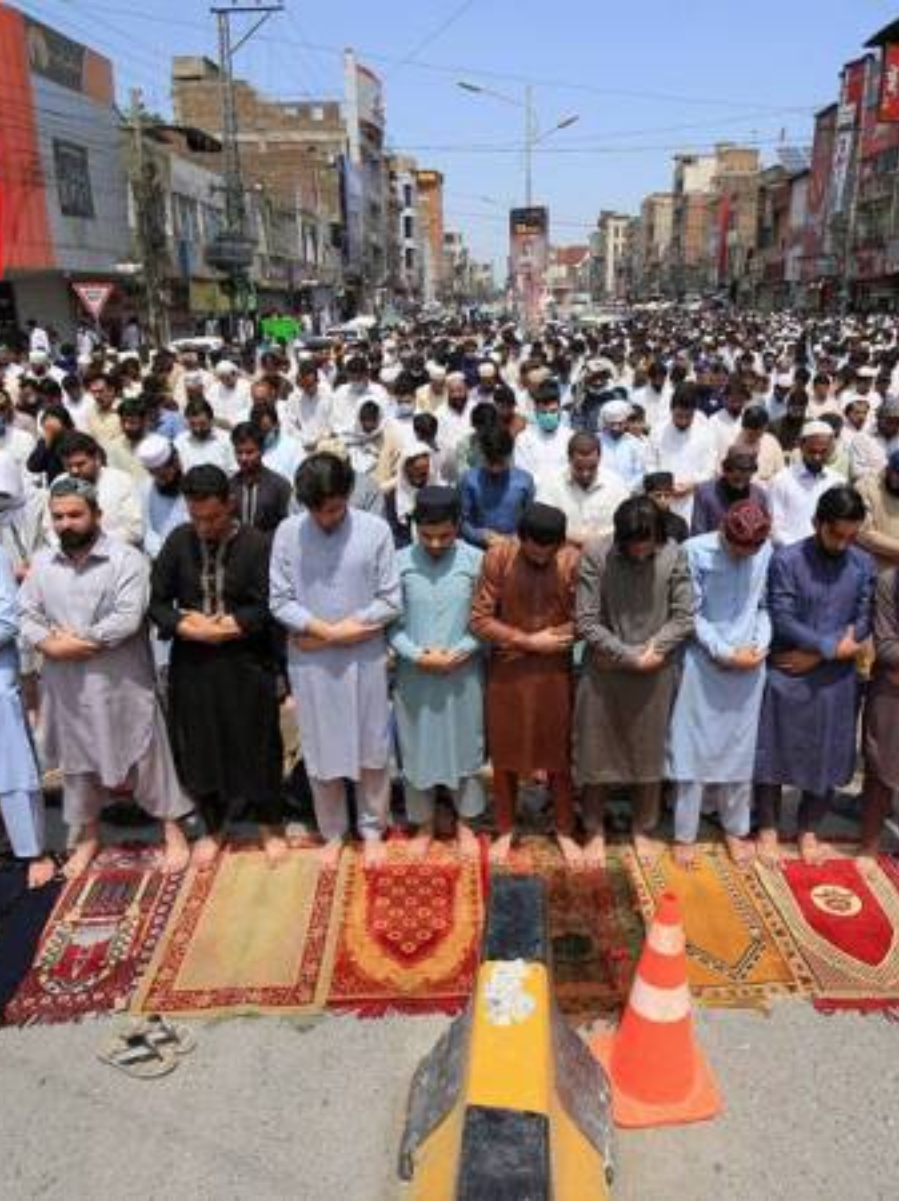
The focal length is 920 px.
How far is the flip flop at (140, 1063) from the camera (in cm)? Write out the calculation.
Endpoints: (99, 1057), (178, 1065)
Actual span ≈ 26.4 cm
Apparent span = sqrt((178 - 99)^2 + (1065 - 1057)^2) = 79 px
Depth = focal length * actual span / apparent span = 920 * 26.4 / 79 = 307.4 cm
